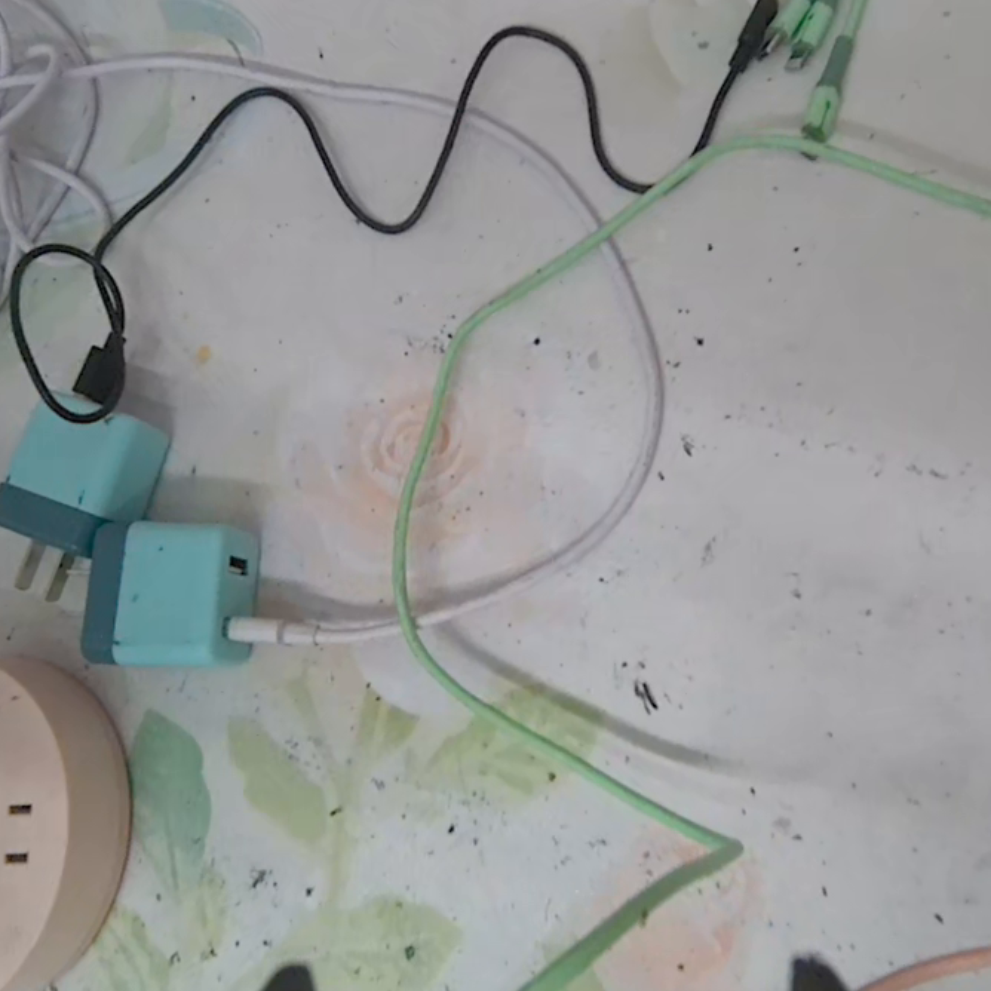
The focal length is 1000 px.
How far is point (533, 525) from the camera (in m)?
0.304
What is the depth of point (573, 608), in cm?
29.6
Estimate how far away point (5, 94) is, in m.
0.371
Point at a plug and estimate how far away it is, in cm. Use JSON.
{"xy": [76, 487], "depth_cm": 31.7}
